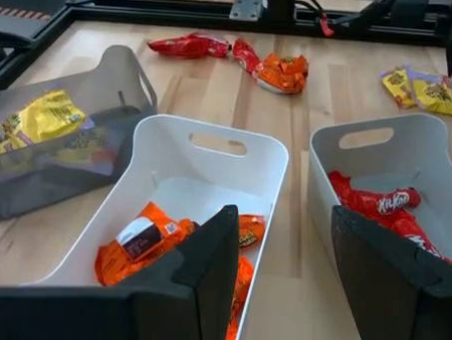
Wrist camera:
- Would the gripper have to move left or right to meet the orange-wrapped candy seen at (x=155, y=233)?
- Left.
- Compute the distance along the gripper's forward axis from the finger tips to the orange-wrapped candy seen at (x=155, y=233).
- 5.2 inches.
